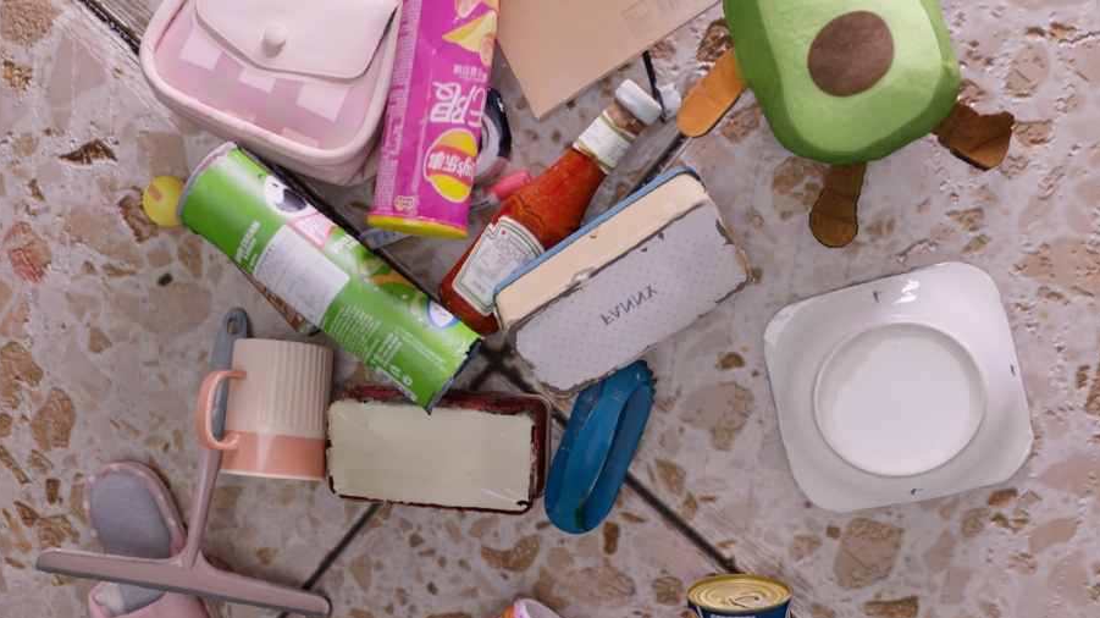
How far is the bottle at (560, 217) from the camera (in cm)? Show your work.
Opposite edges: (642, 88), (459, 318)
Physical size parallel to the image plane ≈ 21.3 cm
Size in pixels = √((642 - 459)² + (318 - 88)²) = 294 px
Focal length ≈ 1120 px
Distance = focal length × physical size / size in pixels = 1120 × 21.3 / 294 = 81.1 cm
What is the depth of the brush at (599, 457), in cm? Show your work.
Opposite edges: (638, 361), (570, 533)
Physical size parallel to the image plane ≈ 13.8 cm
Size in pixels = √((638 - 570)² + (533 - 361)²) = 185 px
Distance = focal length × physical size / size in pixels = 1120 × 13.8 / 185 = 83.5 cm
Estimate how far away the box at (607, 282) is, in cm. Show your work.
Opposite edges: (519, 357), (725, 220)
Physical size parallel to the image plane ≈ 17.3 cm
Size in pixels = √((725 - 519)² + (357 - 220)²) = 247 px
Distance = focal length × physical size / size in pixels = 1120 × 17.3 / 247 = 78.4 cm
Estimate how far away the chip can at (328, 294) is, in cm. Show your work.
Opposite edges: (193, 173), (456, 374)
Physical size parallel to the image plane ≈ 24.1 cm
Size in pixels = √((456 - 193)² + (374 - 173)²) = 331 px
Distance = focal length × physical size / size in pixels = 1120 × 24.1 / 331 = 81.5 cm
